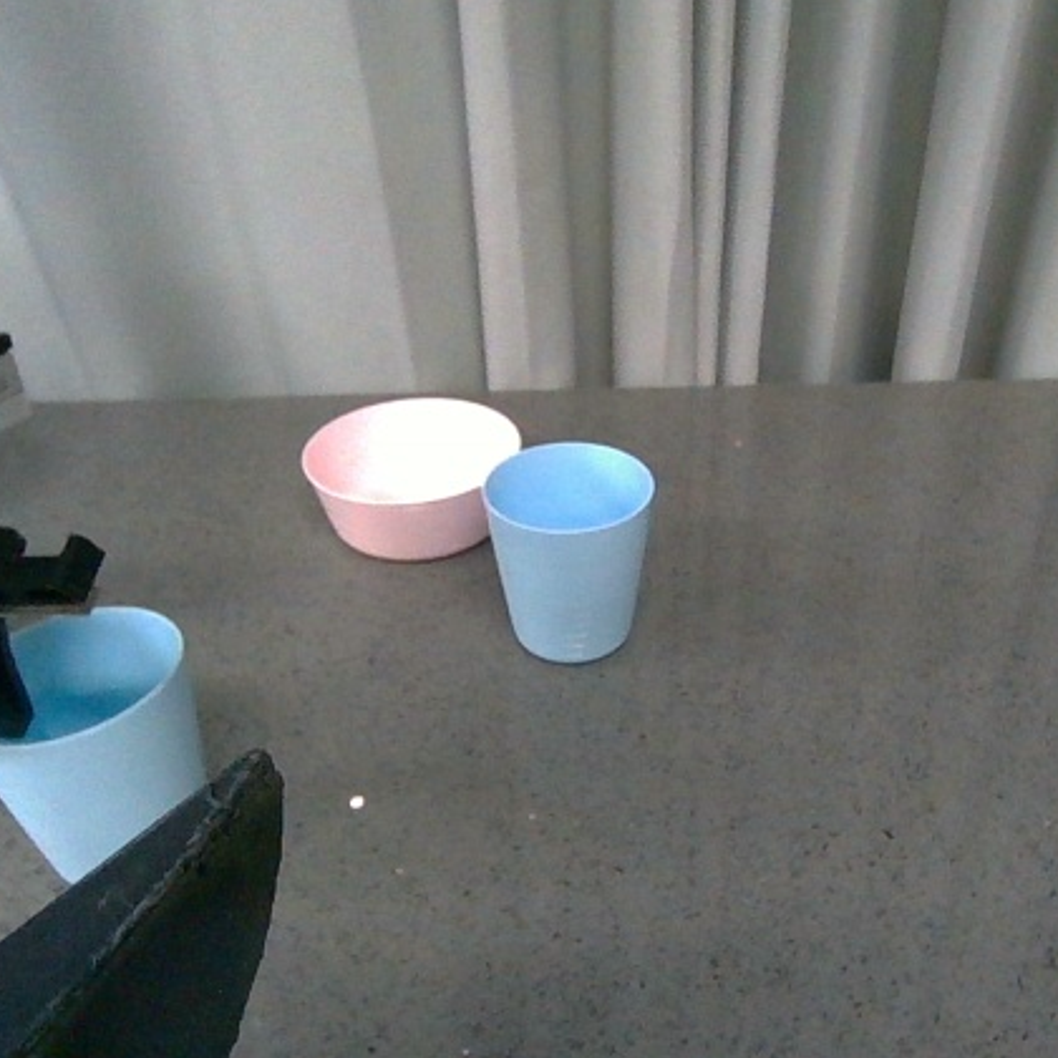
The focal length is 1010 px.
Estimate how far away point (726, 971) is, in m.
0.336
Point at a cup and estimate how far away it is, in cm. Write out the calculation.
Location: (568, 505)
Edges: (569, 444), (569, 661)
Size in pixels = 661 − 444 = 217 px
Actual size ≈ 10.3 cm
Depth = focal length × actual size ÷ size in pixels = 1010 × 10.3 ÷ 217 = 47.9 cm
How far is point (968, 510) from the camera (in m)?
0.588
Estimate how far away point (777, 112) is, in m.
0.617
